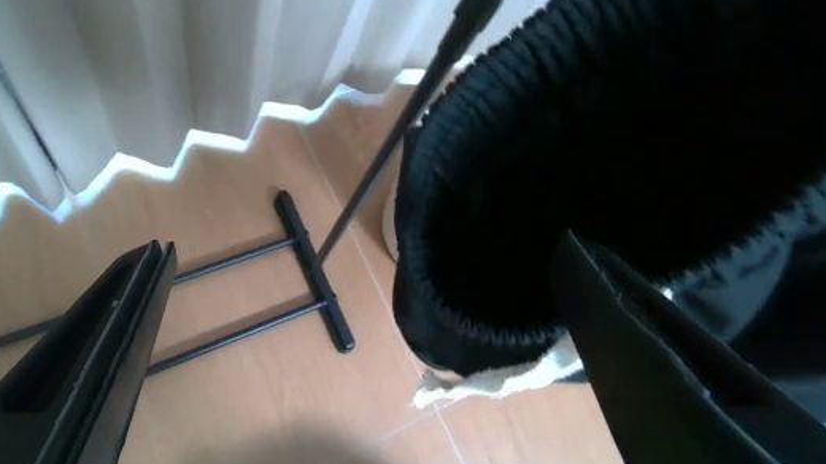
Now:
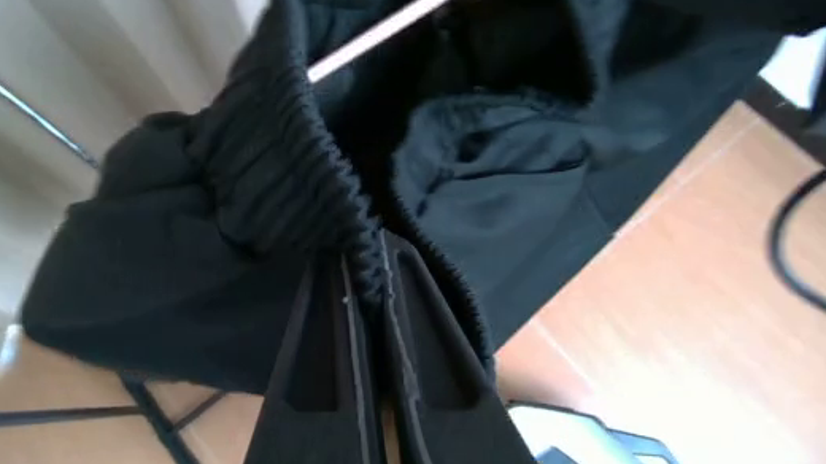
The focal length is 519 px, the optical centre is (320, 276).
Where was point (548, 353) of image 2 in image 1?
[448, 457]
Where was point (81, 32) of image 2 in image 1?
out of view
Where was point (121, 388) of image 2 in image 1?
out of view
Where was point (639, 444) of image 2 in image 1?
out of view
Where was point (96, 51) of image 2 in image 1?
out of view
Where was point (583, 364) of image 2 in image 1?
out of view
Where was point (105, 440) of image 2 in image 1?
out of view
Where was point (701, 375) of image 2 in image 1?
out of view
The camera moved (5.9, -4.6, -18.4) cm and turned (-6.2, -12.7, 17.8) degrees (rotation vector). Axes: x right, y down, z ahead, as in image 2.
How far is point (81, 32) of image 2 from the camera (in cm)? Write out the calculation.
Match in image 1: out of view, so can't triangulate
Depth ≈ 87.7 cm
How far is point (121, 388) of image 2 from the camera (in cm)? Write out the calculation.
Match in image 1: out of view, so can't triangulate
Depth ≈ 135.5 cm
